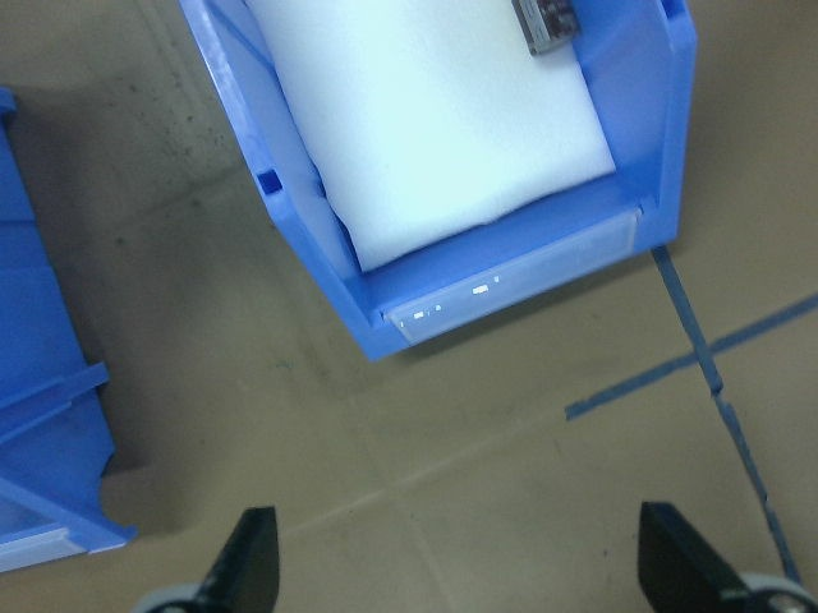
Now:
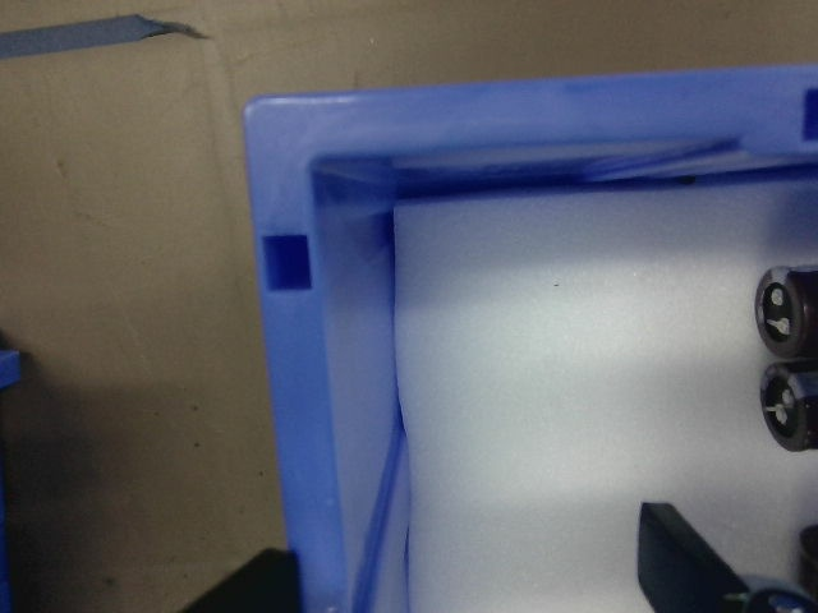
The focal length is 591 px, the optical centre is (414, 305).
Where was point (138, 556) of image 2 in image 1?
[133, 212]
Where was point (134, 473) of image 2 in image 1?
[112, 152]
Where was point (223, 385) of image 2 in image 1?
[146, 68]
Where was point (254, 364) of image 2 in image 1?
[161, 46]
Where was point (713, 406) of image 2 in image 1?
out of view
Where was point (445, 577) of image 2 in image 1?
[318, 119]
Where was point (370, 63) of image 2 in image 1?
out of view
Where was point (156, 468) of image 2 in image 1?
[124, 143]
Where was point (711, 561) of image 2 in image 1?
on the gripper
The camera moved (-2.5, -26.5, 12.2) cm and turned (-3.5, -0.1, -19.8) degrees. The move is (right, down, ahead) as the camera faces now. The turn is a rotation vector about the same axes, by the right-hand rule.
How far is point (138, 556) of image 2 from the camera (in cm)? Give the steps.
In image 1: (133, 212)
Lens distortion: small
Corrected for the turn = (133, 212) rotated by (3.5, 0.1, 19.8) degrees = (185, 84)
Disparity in y = 84 − 556 = -472 px
Pixels from centre = 84 − 305 = -221 px
Depth = (focal length × move down − pixels from centre × move ahead) / disparity = (591 × (-26.5) − (-221) × 12.2) / (-472) = (-15661.5 − (-2696.2)) / (-472) = -12965.3 / (-472) = 27.5 cm
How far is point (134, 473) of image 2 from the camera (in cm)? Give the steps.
In image 1: (112, 152)
Lens distortion: small
Corrected for the turn = (112, 152) rotated by (3.5, 0.1, 19.8) degrees = (184, 18)
Disparity in y = 18 − 473 = -455 px
Pixels from centre = 18 − 305 = -287 px
Depth = (focal length × move down − pixels from centre × move ahead) / disparity = (591 × (-26.5) − (-287) × 12.2) / (-455) = (-15661.5 − (-3501.4)) / (-455) = -12160.1 / (-455) = 26.7 cm
